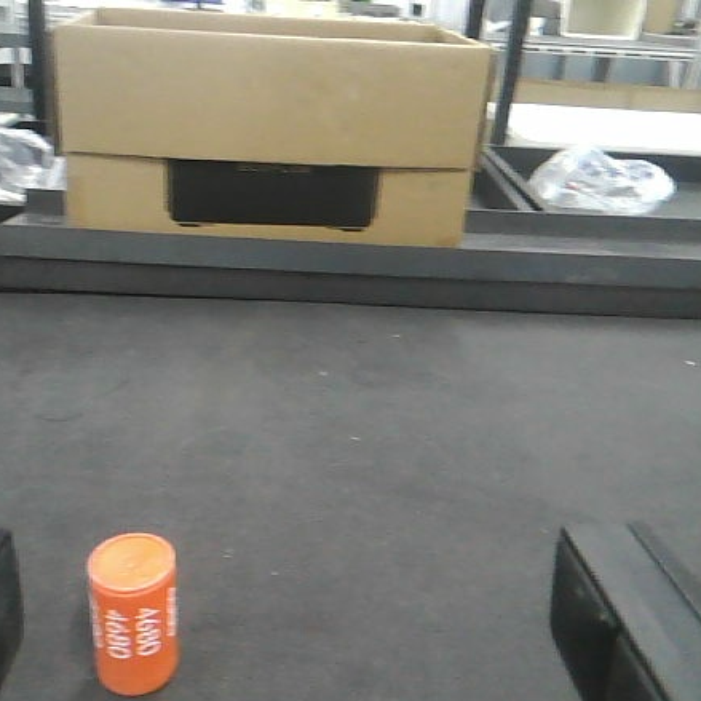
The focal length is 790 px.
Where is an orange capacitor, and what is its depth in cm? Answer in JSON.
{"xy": [131, 567], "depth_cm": 42.4}
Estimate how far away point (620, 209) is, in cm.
157.4
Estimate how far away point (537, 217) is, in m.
1.163
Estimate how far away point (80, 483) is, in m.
0.611
